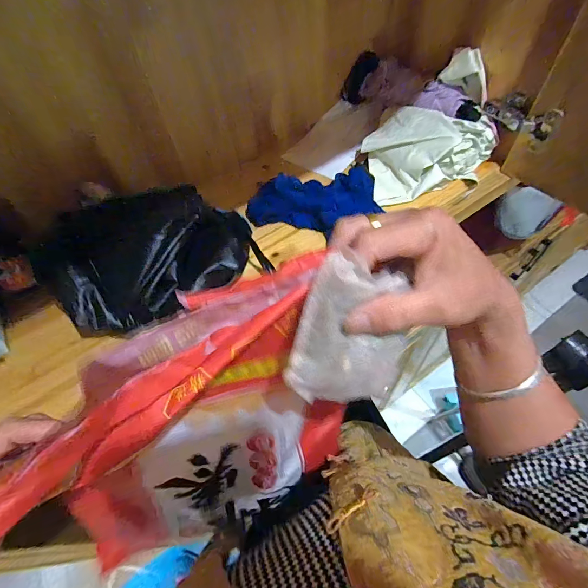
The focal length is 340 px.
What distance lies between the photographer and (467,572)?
175 mm

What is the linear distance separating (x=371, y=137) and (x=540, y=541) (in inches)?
21.84

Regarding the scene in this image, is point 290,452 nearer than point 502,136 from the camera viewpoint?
Yes

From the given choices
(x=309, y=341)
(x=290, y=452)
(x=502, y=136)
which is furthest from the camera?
(x=502, y=136)

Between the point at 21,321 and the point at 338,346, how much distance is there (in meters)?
0.45

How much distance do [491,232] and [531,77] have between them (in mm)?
563

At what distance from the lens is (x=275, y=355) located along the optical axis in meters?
0.25

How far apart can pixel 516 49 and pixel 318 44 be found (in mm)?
304

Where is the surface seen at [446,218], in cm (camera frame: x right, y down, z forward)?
(8.9, -4.4, 19.6)

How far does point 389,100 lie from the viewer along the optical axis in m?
0.60

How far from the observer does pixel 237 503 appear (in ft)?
1.15

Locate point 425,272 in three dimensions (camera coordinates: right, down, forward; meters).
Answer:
(0.081, -0.013, 0.207)

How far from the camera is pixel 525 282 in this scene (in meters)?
2.07

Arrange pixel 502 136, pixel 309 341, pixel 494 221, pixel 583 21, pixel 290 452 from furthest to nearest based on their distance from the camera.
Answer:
pixel 494 221 → pixel 502 136 → pixel 583 21 → pixel 290 452 → pixel 309 341

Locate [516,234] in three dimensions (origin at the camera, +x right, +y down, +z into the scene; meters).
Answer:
(0.625, -0.167, 0.951)

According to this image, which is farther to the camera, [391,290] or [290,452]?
[290,452]

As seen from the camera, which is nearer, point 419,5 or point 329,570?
point 329,570

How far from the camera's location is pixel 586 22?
1.270ft

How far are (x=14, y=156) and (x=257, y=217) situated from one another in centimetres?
31.6

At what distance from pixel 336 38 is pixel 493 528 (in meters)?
0.71

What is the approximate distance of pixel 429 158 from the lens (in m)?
0.51

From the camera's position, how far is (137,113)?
473 mm

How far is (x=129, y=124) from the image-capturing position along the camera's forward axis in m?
0.48
